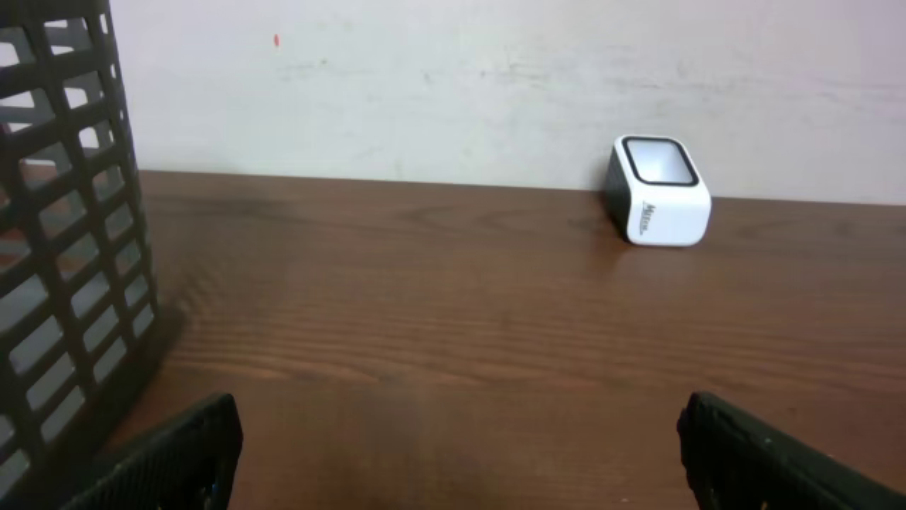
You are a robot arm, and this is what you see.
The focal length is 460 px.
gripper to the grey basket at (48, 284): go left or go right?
Left
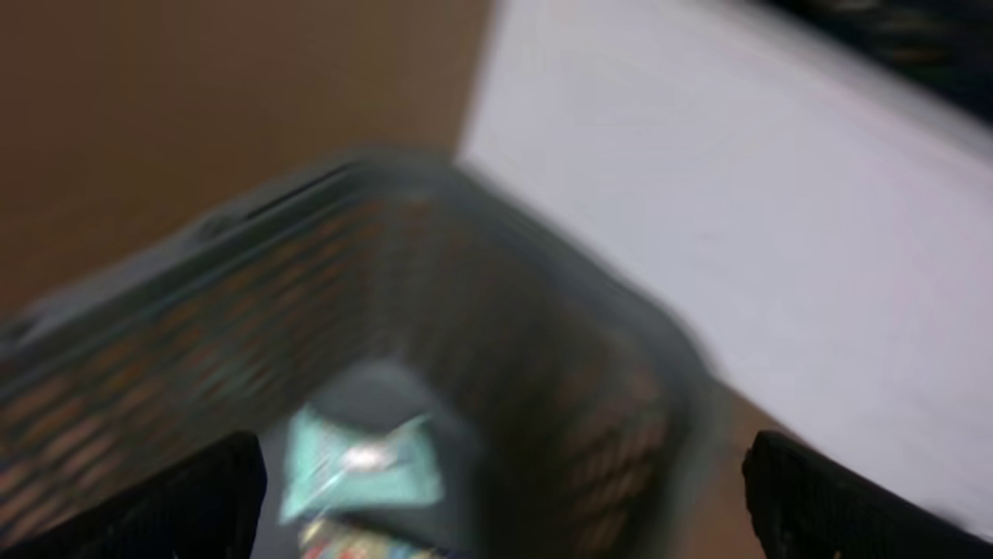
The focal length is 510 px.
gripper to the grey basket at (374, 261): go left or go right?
Left
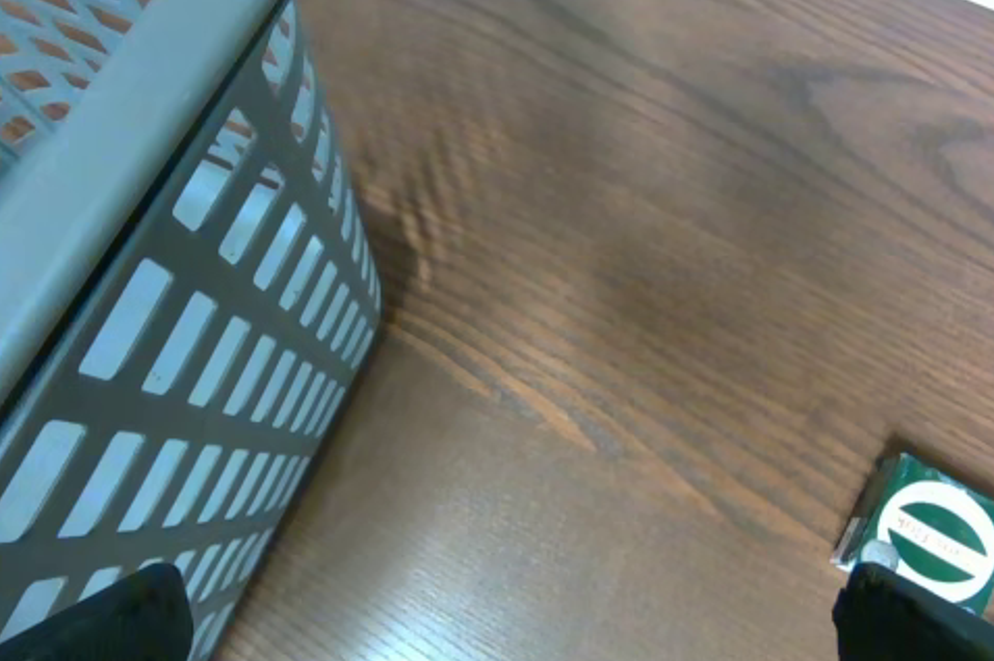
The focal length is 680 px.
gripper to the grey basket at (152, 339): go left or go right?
Left
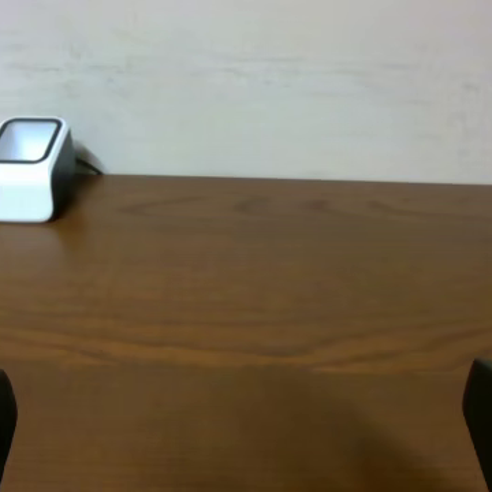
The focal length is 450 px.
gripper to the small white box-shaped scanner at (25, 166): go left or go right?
Left
